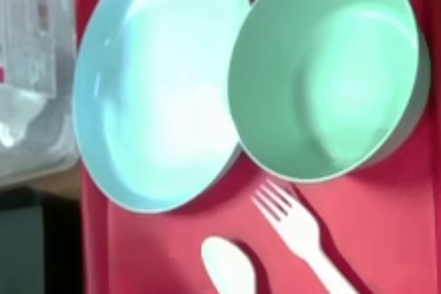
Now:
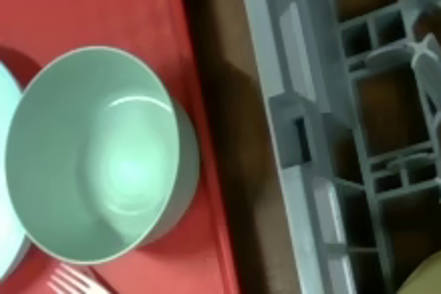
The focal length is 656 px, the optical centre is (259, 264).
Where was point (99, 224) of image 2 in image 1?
[310, 144]
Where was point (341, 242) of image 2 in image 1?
out of view
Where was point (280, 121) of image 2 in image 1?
out of view
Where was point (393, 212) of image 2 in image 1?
out of view
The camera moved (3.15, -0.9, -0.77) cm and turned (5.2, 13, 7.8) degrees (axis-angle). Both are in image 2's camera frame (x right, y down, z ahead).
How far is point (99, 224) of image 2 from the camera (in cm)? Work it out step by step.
Same point in image 1: (310, 144)
Lens distortion: small
With the camera's turn undone = (310, 144) rotated by (-5.2, -13, -7.8) degrees = (148, 208)
Disparity in x = 148 - 99 = 49 px
Pixels from centre = 148 - 259 = -111 px
Depth = (focal length * move right - pixels from centre * move ahead) / disparity = (656 * 3.15 - (-111) * (-0.77)) / 49 = (2066.4 - 85.47) / 49 = 1980.93 / 49 = 40.4 cm
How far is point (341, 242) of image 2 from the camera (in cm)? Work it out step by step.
Same point in image 1: out of view, so can't triangulate
Estimated depth ~ 27.3 cm
